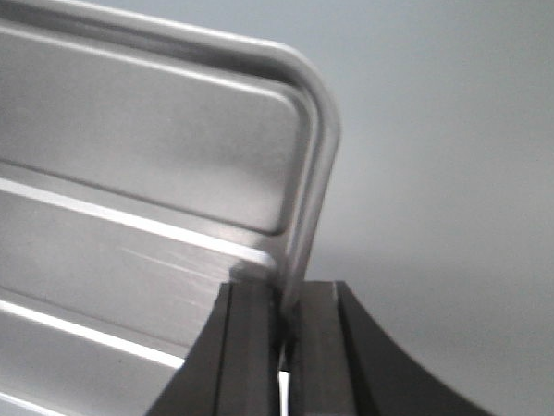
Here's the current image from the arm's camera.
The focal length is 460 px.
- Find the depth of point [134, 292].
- approximately 5.4 in
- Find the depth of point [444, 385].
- approximately 2.9 in
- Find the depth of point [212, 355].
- approximately 3.4 in
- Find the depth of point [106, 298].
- approximately 5.5 in
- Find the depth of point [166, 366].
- approximately 5.7 in
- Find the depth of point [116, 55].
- approximately 4.3 in
